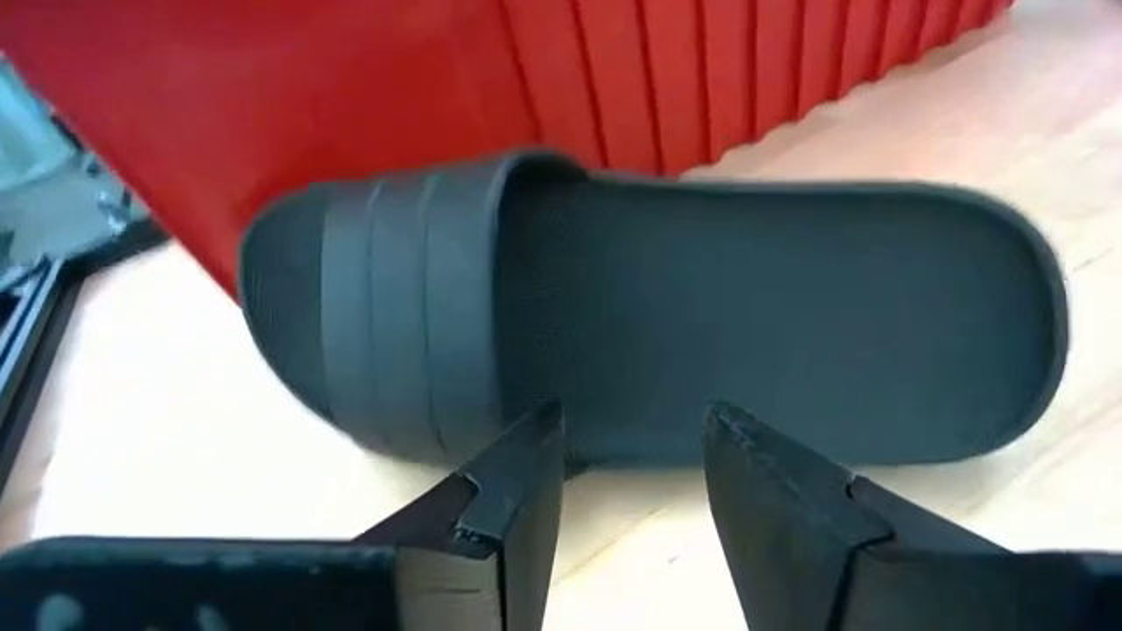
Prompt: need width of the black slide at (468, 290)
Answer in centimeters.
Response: 8.5 centimeters

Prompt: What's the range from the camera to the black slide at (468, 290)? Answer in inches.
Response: 5.4 inches

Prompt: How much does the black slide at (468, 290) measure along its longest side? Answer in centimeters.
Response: 24.4 centimeters

